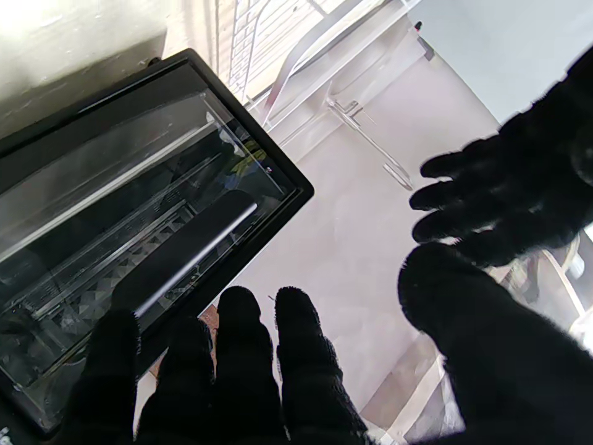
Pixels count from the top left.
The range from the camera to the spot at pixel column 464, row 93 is 0.961m.
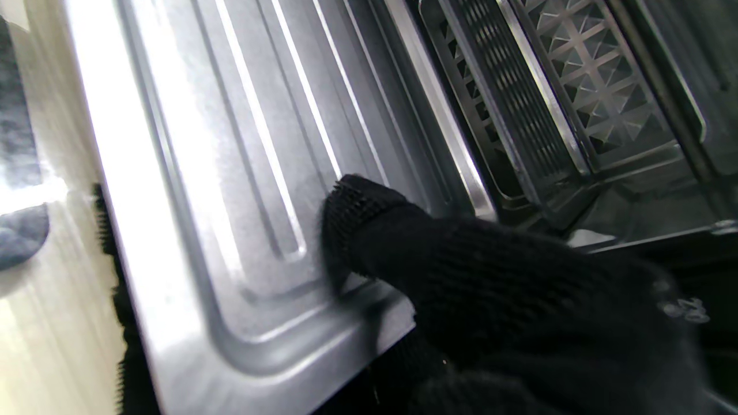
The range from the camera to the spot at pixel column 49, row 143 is 0.116m.
